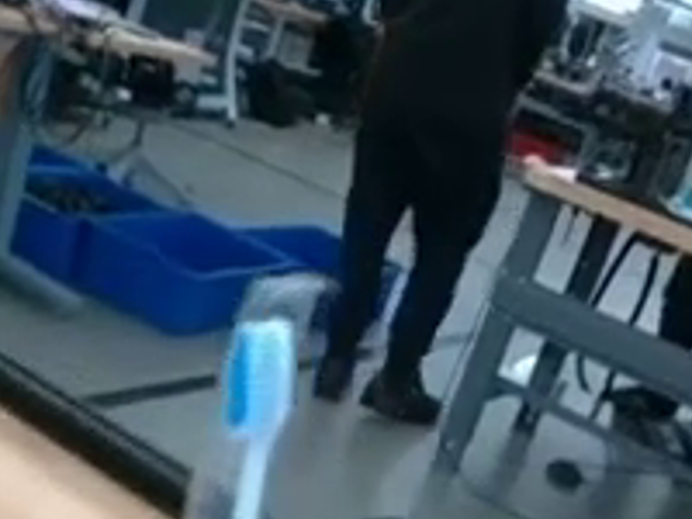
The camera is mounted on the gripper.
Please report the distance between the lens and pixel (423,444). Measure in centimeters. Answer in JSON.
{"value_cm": 304.1}
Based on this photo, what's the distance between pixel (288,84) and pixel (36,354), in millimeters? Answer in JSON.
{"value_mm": 3229}
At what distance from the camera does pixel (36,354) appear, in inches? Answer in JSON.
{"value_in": 111.0}
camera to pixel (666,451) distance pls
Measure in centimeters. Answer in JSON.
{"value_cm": 287.9}
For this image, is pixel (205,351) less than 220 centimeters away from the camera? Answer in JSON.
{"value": false}
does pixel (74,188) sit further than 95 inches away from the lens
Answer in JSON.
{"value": true}
